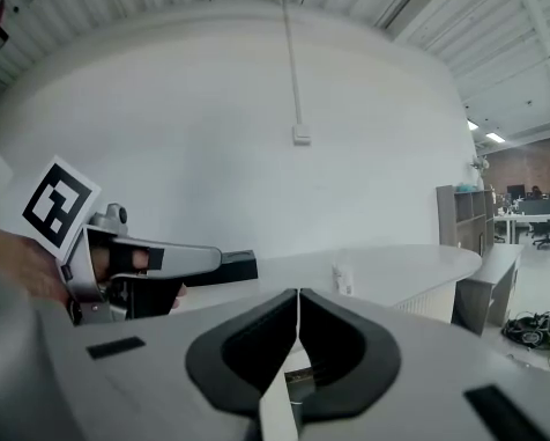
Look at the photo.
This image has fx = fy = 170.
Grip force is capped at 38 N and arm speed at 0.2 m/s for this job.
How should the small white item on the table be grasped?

Gently, from the sides

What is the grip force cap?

38 N

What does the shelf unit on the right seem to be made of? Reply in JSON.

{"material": "wood"}

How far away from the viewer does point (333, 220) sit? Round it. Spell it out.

eighty-two centimetres

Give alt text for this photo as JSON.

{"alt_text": "Wide-angle view past a black-tipped gripper, with a second hand-held gripper bearing a square marker, a white table and an office behind"}

